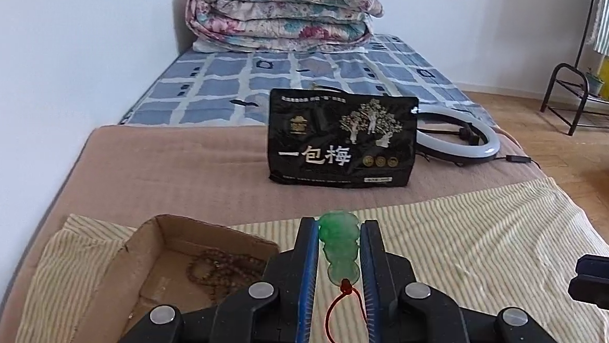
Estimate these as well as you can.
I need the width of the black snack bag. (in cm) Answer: 15.2 cm
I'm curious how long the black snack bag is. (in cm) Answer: 23.5 cm
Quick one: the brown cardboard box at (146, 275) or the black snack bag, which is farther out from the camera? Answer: The black snack bag
